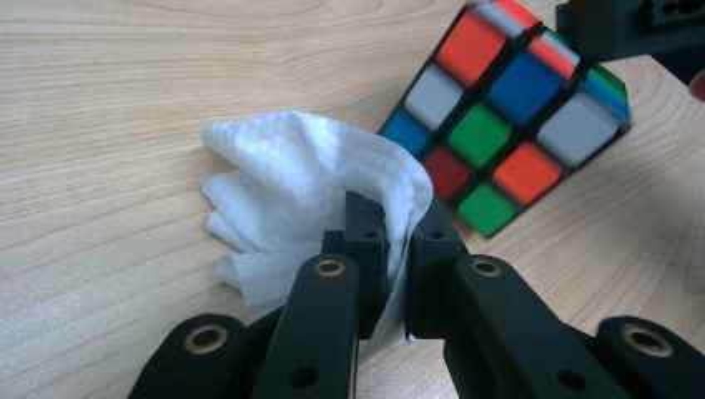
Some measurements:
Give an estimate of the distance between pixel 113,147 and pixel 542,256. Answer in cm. About 16.3 cm
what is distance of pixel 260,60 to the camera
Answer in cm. About 15.7 cm
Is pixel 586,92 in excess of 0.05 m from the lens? Yes
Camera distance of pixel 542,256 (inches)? About 5.8 in
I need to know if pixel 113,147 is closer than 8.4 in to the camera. Yes
